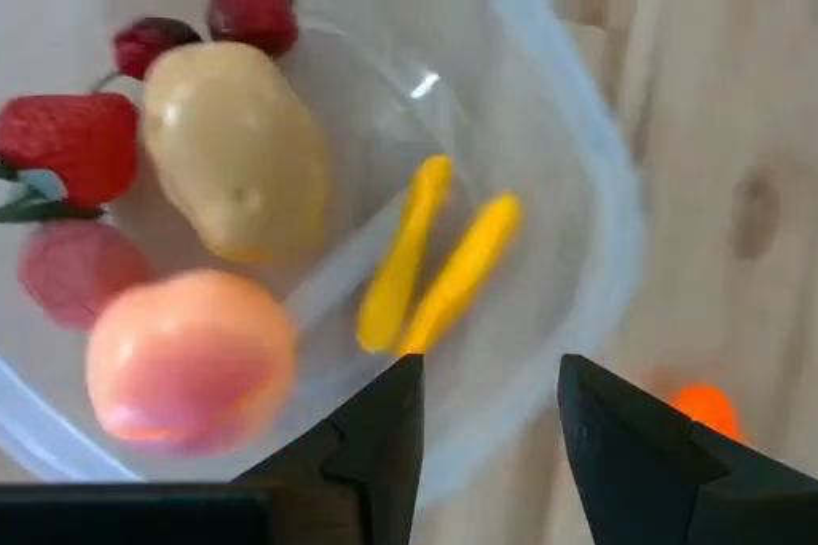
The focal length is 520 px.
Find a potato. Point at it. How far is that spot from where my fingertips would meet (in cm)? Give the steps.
Where the fingertips would meet: pixel (502, 382), depth ≈ 11.0 cm
Potato: pixel (233, 134), depth ≈ 12.5 cm
Ahead = object depth - fingertip depth = 12.5 - 11.0 = 1.5 cm
Right of the fingertips ≈ -6.4 cm
Down from the fingertips ≈ -5.8 cm
Total distance = sqrt(ahead^2 + right^2 + down^2) = sqrt(1.5^2 + (-6.4)^2 + (-5.8)^2) = 8.8 cm
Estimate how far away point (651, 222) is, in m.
0.186
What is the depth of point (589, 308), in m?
0.187
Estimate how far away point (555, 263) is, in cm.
18.3
